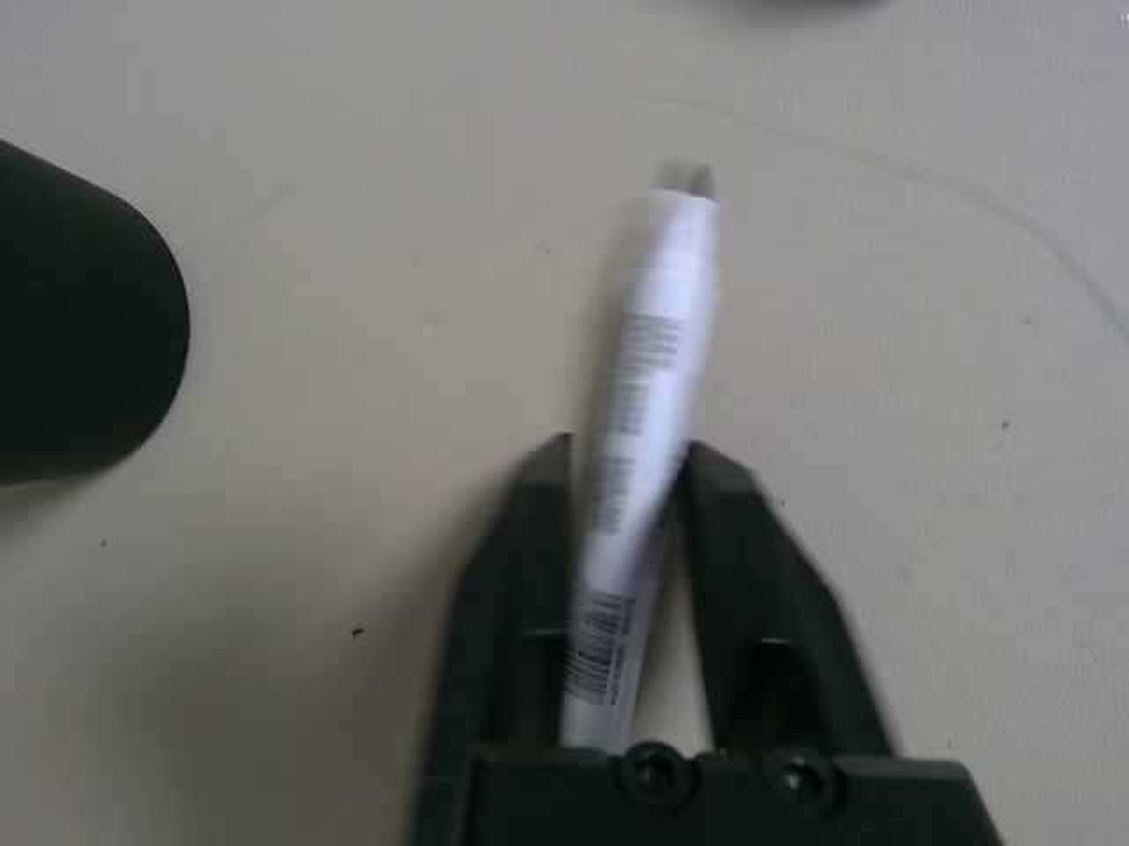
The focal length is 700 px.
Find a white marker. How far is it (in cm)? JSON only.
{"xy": [667, 304], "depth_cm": 11.8}
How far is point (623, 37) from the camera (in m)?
0.123
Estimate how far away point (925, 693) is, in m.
0.114
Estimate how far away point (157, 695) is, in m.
0.138
